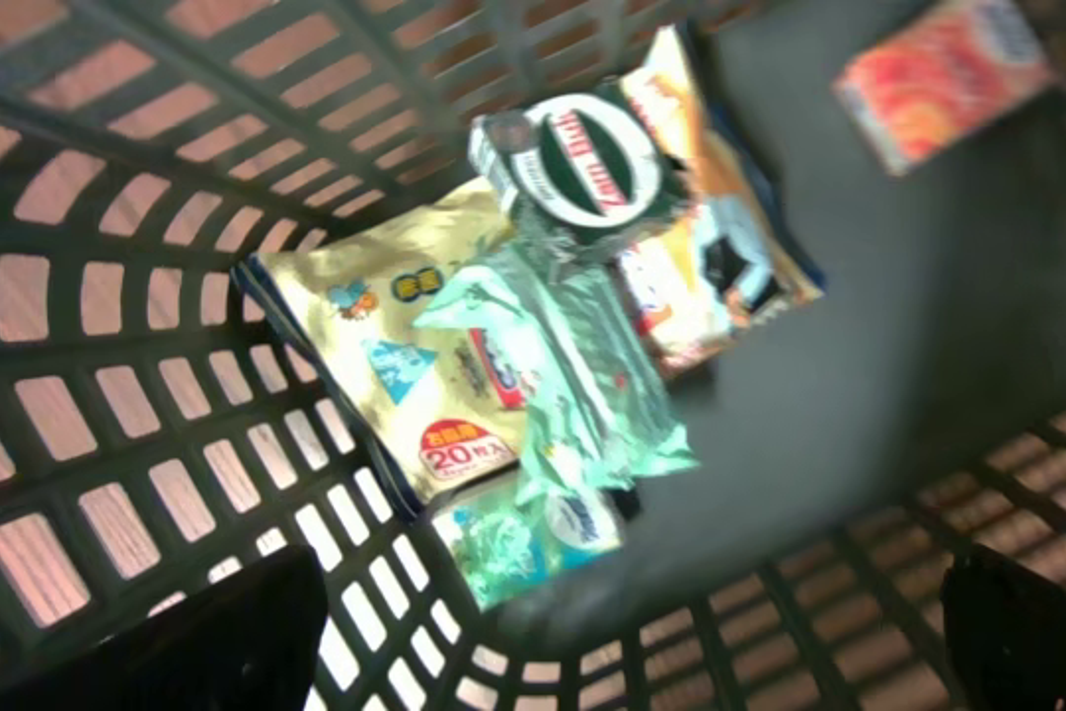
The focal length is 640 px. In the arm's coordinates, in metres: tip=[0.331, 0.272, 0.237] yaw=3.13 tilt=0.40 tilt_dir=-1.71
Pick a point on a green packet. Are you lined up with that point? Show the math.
Green packet: pixel (605, 437)
Spot straight below the gripper: (604, 424)
Error right in the image ~ 0.000 m
Error up in the image ~ -0.005 m
Image right, in the arm's axes = (cos(yaw), sin(yaw)) = (cos(3.13), sin(3.13)) = (-1.000, 0.012)
Image up, in the arm's axes = (-sin(yaw), cos(yaw)) = (-0.012, -1.000)
Move = error right * image right + error up * image up = 0.000 * (-1.000, 0.012) + (-0.005) * (-0.012, -1.000) = (0.000, 0.005) m
New position = tip + move = (0.331, 0.272) + (0.000, 0.005) = (0.331, 0.277) m
Distance to move = sqrt(0.000**2 + 0.005**2) = 0.005 m
Lined up (within 0.02 m)? 0.005 < 0.02, so yes
